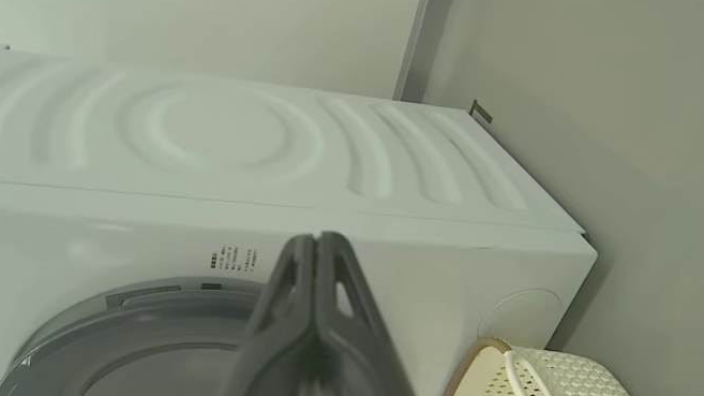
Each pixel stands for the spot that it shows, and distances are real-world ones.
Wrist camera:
The spot at pixel (173, 49) lies at a distance from the spot at pixel (119, 19) of about 11.5 centimetres.
The distance from the camera to the spot at pixel (173, 49) is 105.5 centimetres.
Between the spot at pixel (448, 293) and the spot at pixel (65, 236), the one that lies farther from the camera is the spot at pixel (448, 293).
From the viewpoint of this photo, the spot at pixel (661, 288) is 58.6 centimetres away.
Along the camera's viewing axis, the spot at pixel (113, 69) is 71.6 centimetres out.
The vector from the spot at pixel (661, 288) to the spot at pixel (113, 69) has a length of 72.7 centimetres.
Between the spot at pixel (49, 324) and the spot at pixel (65, 236), the distance is 12.0 centimetres.
The distance from the camera to the spot at pixel (119, 19) is 100.9 centimetres.
